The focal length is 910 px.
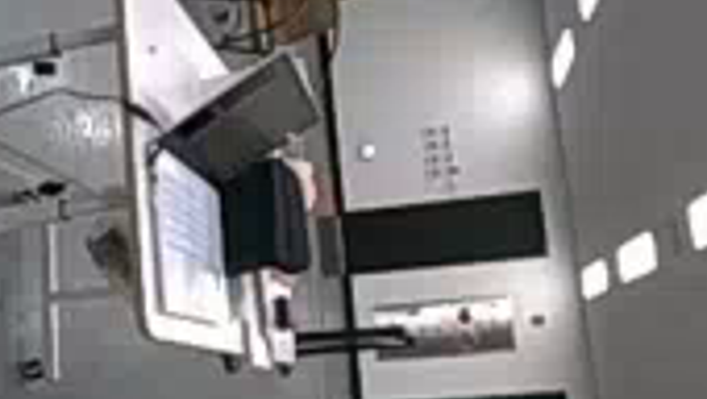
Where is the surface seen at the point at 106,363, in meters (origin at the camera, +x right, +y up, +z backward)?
(-0.844, -0.561, -2.971)

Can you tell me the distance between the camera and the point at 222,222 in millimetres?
1603

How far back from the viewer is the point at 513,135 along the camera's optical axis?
8.326 m

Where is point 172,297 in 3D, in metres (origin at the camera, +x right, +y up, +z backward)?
(-0.257, -0.138, -1.250)

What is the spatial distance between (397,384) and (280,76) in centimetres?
768.2

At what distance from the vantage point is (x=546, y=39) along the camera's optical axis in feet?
27.012

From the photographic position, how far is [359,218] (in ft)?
27.522

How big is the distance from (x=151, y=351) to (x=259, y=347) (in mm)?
1843

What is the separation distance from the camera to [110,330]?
303.8 centimetres

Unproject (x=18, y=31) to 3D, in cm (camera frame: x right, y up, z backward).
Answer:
(-98.7, 49.9, -255.5)

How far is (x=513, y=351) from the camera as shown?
8.635 m

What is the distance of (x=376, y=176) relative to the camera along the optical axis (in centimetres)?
835.2

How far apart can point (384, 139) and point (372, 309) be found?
158.1 centimetres

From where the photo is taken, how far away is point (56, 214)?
1.314m

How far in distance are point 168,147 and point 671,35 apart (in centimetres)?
516.6

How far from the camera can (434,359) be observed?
869.5 cm
